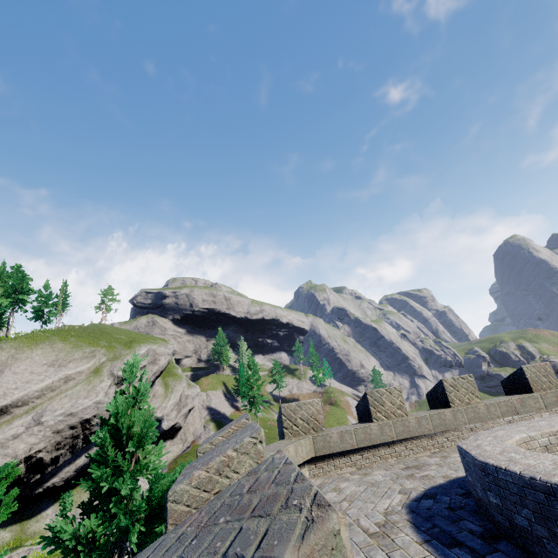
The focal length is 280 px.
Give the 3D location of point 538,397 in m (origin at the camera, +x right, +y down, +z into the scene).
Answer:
(9.33, 4.25, 10.04)

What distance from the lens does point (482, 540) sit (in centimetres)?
412

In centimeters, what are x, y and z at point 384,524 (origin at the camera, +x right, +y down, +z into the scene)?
(191, 443, 503)

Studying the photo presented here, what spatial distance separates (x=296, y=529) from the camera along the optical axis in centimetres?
105

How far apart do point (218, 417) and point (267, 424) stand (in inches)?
444

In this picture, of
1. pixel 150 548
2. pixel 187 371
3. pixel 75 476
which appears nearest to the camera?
pixel 150 548

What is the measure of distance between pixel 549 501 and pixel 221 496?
410 cm

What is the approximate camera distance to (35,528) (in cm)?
2844

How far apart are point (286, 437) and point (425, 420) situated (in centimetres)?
462

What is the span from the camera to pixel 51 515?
3005 cm

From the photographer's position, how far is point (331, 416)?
6425 cm

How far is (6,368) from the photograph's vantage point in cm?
2994

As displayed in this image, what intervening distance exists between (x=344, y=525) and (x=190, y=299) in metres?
82.4

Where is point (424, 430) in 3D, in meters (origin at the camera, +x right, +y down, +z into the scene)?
(4.70, 4.89, 9.02)

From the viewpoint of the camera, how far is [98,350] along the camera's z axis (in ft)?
122

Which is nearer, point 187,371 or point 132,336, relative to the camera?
point 132,336

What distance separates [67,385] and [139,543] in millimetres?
32287

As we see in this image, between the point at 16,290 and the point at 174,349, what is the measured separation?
39990 mm

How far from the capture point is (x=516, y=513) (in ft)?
12.6

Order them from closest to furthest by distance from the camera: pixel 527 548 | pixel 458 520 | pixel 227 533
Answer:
pixel 227 533 < pixel 527 548 < pixel 458 520

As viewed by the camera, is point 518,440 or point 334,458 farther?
point 334,458

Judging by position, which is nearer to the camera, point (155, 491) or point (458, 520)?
point (458, 520)

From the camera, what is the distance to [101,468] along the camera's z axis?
6.63 m
